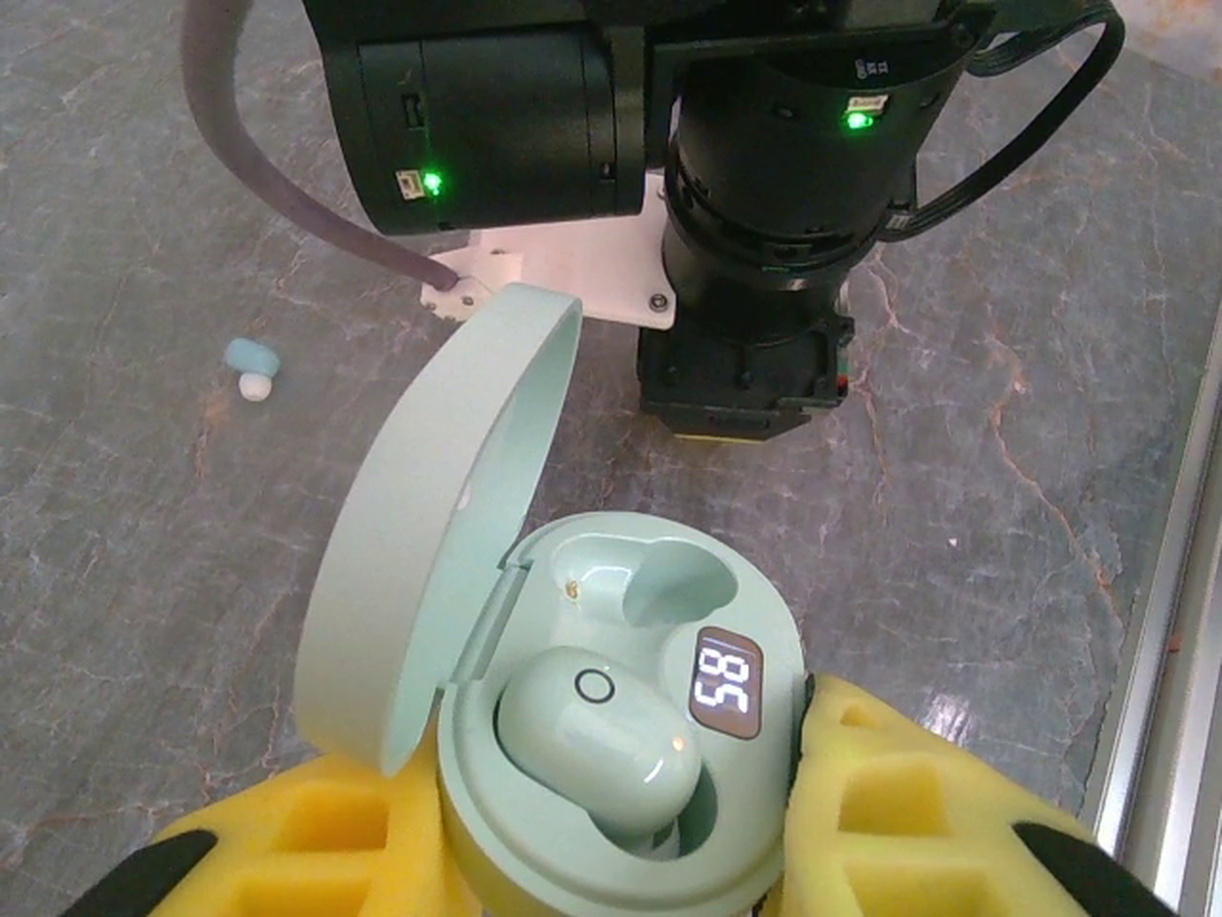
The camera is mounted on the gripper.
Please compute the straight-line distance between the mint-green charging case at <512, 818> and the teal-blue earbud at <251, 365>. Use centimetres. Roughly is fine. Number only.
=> 28
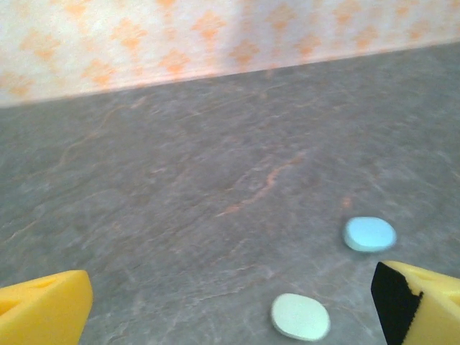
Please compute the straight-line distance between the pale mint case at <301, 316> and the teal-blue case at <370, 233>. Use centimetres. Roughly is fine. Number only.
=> 14
